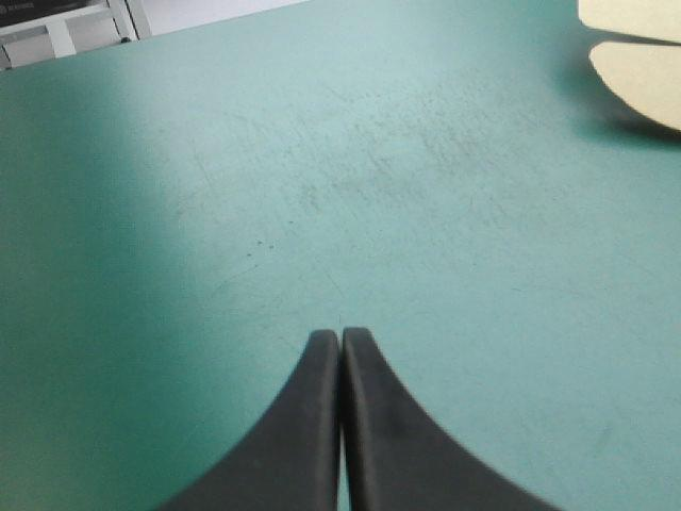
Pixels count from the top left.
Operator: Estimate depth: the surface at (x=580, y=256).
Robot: 33.6 cm.
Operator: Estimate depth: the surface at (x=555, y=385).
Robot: 27.2 cm.
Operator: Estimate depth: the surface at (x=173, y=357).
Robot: 29.9 cm.
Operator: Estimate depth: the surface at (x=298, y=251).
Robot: 35.4 cm.
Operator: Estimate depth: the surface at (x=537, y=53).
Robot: 54.4 cm.
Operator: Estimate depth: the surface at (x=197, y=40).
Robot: 62.3 cm.
